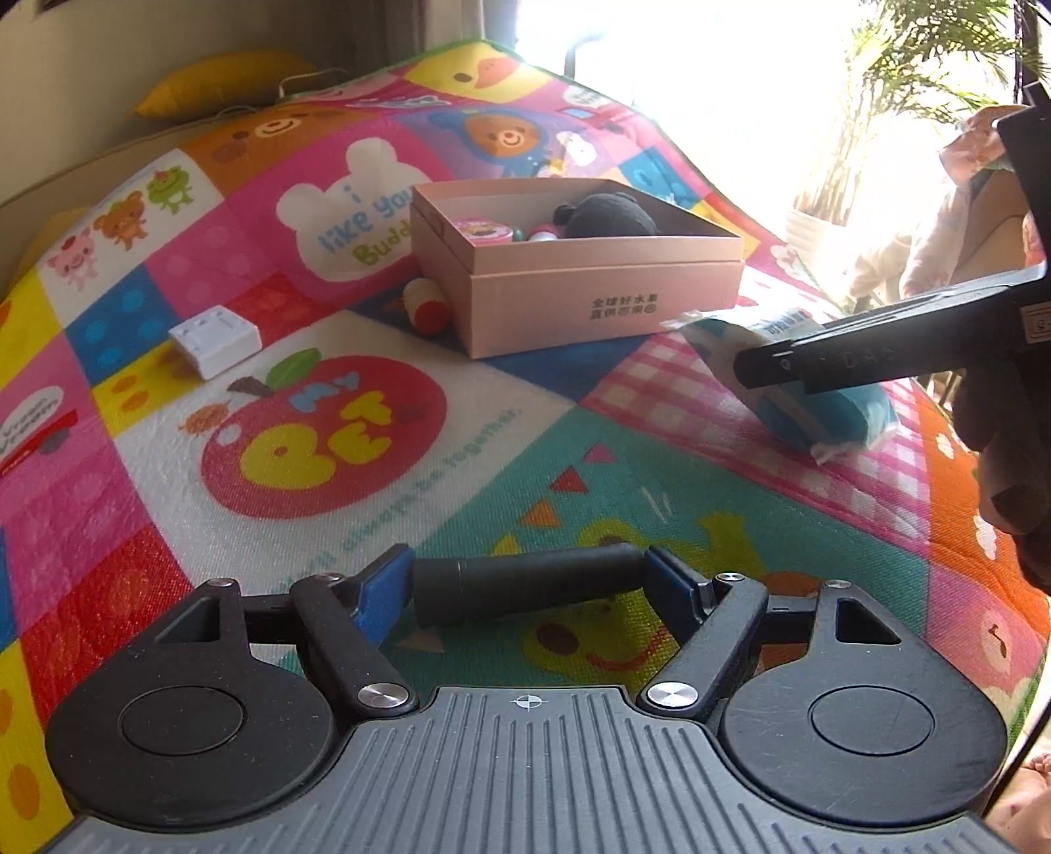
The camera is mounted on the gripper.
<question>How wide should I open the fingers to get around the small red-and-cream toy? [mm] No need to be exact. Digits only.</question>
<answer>26</answer>
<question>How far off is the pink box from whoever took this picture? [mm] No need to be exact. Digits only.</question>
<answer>285</answer>
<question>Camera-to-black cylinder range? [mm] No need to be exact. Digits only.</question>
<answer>136</answer>
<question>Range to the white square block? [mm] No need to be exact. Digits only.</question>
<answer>273</answer>
